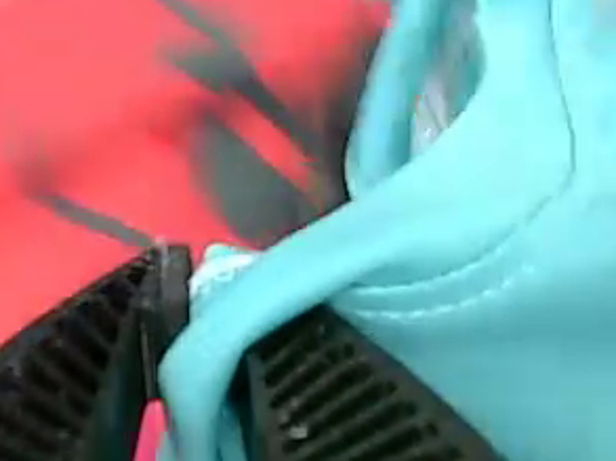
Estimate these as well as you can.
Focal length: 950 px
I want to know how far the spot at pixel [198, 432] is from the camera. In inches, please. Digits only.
4.7
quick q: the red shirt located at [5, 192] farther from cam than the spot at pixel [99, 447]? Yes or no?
yes
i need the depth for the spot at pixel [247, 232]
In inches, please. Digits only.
9.9
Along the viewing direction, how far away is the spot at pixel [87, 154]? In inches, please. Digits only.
9.4
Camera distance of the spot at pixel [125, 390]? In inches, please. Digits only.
4.4
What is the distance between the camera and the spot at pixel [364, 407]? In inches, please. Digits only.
4.0
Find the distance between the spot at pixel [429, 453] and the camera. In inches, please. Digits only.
3.7
